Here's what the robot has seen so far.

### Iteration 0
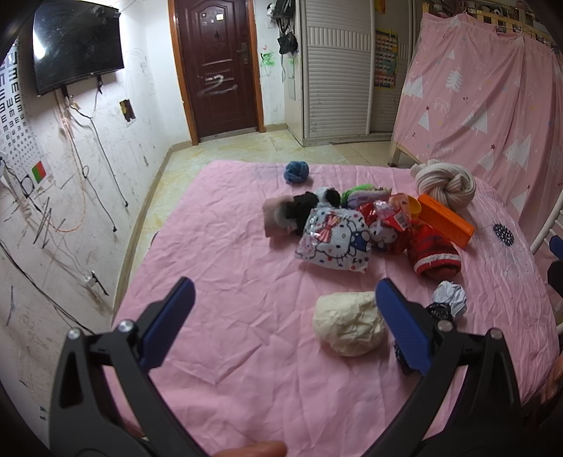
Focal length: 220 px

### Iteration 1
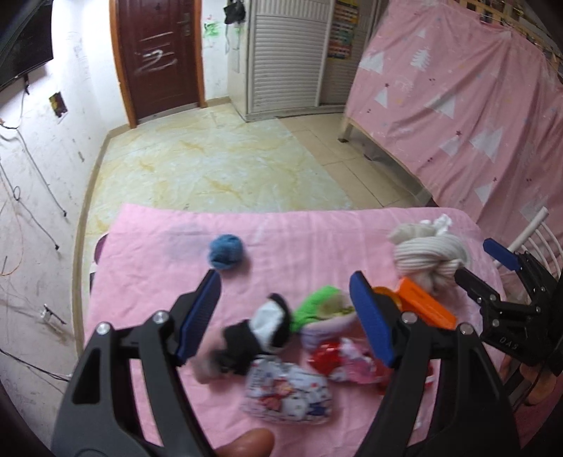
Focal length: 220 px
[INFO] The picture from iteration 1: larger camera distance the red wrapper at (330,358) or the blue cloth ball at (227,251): blue cloth ball
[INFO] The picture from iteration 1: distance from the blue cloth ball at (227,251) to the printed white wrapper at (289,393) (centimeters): 13
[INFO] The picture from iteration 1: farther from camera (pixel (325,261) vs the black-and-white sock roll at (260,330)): pixel (325,261)
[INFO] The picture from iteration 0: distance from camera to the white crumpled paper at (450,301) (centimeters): 14
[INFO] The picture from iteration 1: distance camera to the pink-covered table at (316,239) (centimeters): 24
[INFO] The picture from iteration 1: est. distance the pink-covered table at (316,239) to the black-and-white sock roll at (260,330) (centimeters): 13
